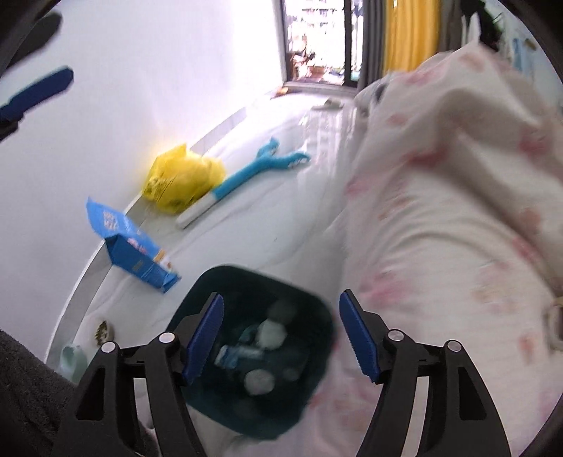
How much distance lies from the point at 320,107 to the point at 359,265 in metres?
1.531

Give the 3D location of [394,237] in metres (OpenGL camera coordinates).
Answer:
(0.113, 0.000, -0.195)

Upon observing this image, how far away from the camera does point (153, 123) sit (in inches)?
28.00

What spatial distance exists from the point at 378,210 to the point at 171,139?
960 millimetres

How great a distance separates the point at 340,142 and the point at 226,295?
100.8cm

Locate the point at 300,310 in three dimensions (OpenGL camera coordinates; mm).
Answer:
(33, -122, -345)

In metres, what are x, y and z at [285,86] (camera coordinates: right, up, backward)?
(0.041, 1.465, -1.738)

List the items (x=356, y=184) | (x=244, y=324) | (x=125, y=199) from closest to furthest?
(x=356, y=184)
(x=244, y=324)
(x=125, y=199)

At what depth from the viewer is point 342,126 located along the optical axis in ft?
3.862

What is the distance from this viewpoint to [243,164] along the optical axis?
0.981 metres

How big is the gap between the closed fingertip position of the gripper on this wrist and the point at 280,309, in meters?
0.286

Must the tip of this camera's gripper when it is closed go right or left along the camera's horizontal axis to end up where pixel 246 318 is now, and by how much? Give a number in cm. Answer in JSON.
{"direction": "left", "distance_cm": 8.6}

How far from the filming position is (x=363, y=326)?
82 mm

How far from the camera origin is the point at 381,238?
219mm

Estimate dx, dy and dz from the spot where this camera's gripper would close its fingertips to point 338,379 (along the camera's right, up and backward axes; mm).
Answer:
(51, -94, -33)

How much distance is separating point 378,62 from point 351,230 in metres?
1.648

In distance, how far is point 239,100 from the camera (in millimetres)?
1242

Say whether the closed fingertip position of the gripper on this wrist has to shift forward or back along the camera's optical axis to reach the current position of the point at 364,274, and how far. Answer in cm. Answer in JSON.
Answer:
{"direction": "forward", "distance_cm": 9.8}

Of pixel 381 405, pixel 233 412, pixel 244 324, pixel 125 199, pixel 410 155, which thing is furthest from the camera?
pixel 125 199

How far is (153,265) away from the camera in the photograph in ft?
1.760

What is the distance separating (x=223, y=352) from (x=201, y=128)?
3.503 ft

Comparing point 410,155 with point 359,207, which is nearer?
point 410,155

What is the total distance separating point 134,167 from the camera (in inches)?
27.60

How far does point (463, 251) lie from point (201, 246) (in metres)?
0.715

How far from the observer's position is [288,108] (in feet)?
4.705

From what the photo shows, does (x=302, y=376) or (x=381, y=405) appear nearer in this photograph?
(x=381, y=405)

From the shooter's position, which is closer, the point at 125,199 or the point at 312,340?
the point at 312,340
